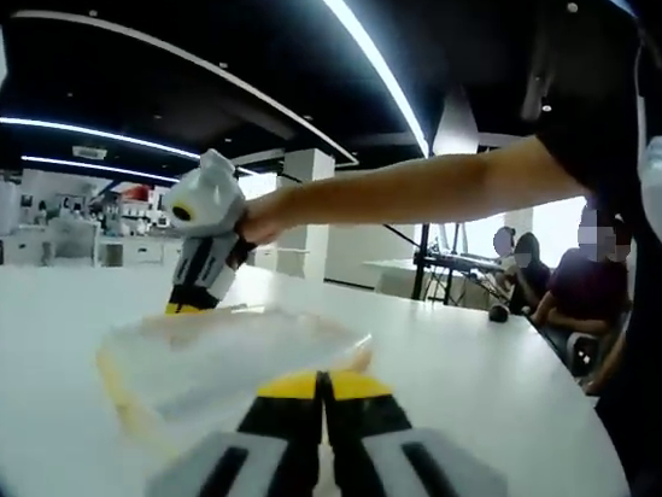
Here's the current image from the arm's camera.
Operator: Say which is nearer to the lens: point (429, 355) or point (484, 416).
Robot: point (484, 416)
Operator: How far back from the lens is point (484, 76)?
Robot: 78.9 inches
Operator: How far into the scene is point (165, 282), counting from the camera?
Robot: 23.1 inches
